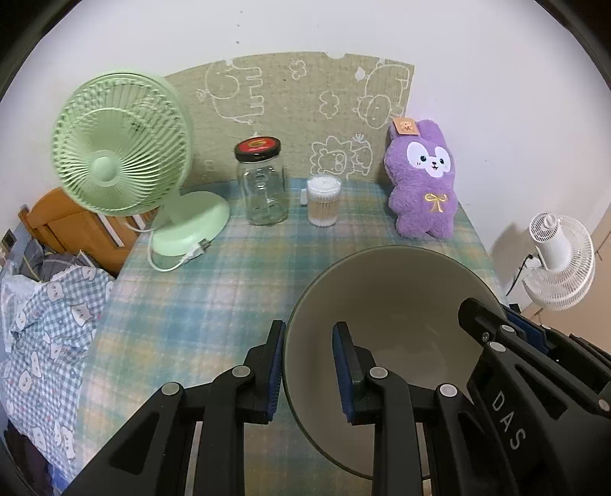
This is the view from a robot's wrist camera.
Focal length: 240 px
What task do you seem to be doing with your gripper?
Handling a round, grey-beige object
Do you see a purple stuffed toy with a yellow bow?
Yes, there is a purple stuffed toy with a yellow bow.
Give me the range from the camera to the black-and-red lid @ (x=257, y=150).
The black-and-red lid @ (x=257, y=150) appears at a camera distance of 30 cm.
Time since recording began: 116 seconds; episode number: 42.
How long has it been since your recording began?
116 seconds
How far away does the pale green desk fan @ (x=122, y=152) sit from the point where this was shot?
Seen from the camera, the pale green desk fan @ (x=122, y=152) lies at a depth of 17 cm.
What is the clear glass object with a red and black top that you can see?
Jar
